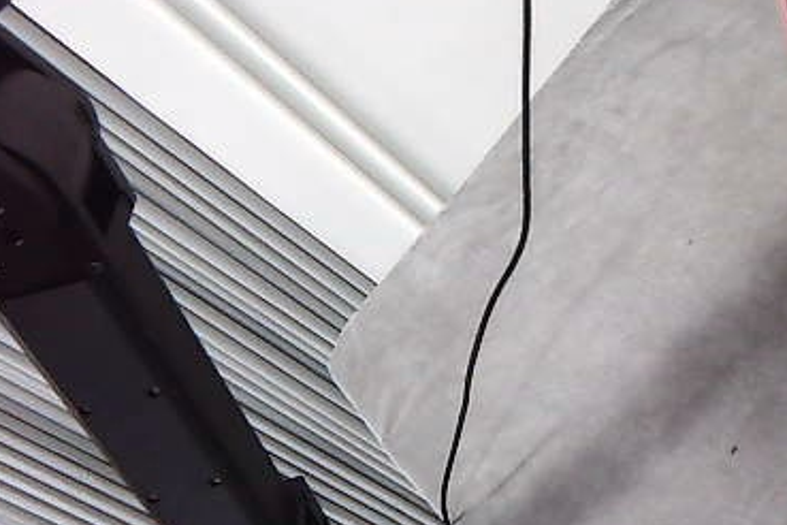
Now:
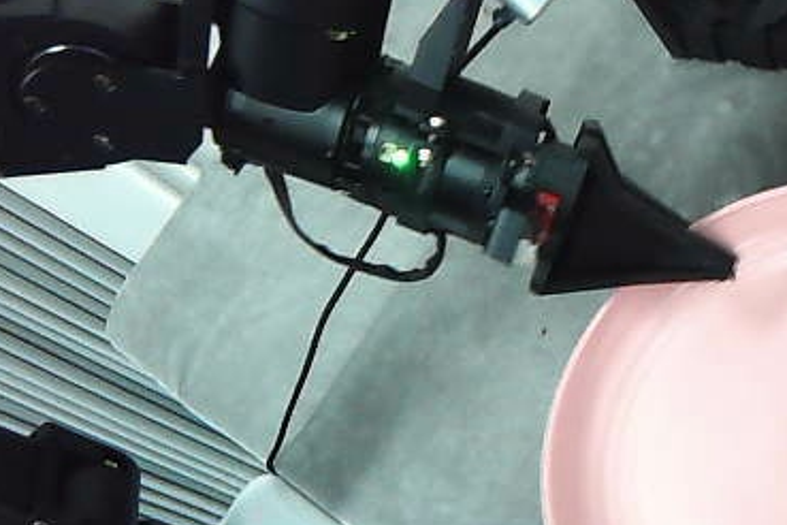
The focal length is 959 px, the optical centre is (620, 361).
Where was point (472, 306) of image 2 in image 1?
[664, 406]
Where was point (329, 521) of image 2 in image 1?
out of view
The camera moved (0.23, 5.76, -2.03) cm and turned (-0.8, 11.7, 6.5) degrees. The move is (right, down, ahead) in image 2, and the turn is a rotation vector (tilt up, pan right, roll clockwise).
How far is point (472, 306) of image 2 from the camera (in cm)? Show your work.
Same point in image 1: (664, 406)
Lens distortion: small
With the camera's turn undone = (664, 406) rotated by (0.8, -11.7, -6.5) degrees = (471, 399)
Disparity in y = 399 - 306 = 93 px
Pixels from centre = 399 - 361 = 38 px
Depth = (focal length * move down - pixels from centre * move ahead) / disparity = (959 * 5.76 - 38 * (-2.03)) / 93 = (5523.84 - (-77.14)) / 93 = 5600.98 / 93 = 60.2 cm
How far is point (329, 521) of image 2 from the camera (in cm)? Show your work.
Same point in image 1: out of view, so can't triangulate
Estimated depth ~ 57.5 cm
